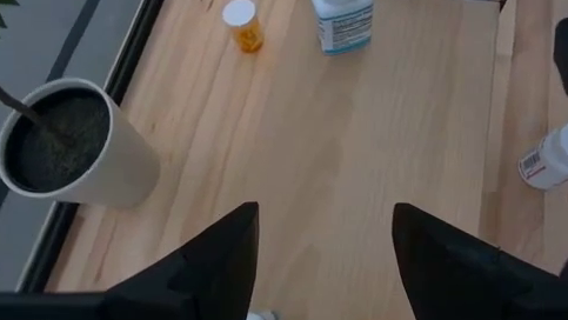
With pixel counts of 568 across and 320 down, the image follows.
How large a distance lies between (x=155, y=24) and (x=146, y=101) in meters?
0.14

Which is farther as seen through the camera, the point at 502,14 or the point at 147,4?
the point at 147,4

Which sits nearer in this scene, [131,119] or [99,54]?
[131,119]

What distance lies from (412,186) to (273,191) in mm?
115

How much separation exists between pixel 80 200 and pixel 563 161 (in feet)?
1.64

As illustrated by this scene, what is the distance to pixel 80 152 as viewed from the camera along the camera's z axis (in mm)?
409

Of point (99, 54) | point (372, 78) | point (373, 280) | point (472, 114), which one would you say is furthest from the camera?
point (99, 54)

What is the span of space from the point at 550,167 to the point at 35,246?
2.020ft

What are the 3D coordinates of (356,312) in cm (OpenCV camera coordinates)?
(5.5, 11.5, 28.4)

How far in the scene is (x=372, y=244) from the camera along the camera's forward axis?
0.979 ft

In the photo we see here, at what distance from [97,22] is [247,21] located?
67.10 inches

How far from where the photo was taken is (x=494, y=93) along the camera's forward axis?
47.5 cm

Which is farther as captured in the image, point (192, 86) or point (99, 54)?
point (99, 54)

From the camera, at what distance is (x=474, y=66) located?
33.3cm

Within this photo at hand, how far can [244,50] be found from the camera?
55.5 cm

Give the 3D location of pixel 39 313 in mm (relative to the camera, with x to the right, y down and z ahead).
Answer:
(-22, 14, 35)

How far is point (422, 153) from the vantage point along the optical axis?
31.6 centimetres

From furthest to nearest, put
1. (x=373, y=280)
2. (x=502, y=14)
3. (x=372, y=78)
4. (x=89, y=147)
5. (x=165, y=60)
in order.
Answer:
1. (x=165, y=60)
2. (x=502, y=14)
3. (x=89, y=147)
4. (x=372, y=78)
5. (x=373, y=280)

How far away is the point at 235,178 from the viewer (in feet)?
1.63

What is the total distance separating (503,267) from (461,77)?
0.30 meters

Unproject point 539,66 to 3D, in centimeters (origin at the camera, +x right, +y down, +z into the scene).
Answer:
(33.1, -12.1, 47.6)

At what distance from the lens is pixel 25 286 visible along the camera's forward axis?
1.579 feet

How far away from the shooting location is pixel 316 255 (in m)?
0.30
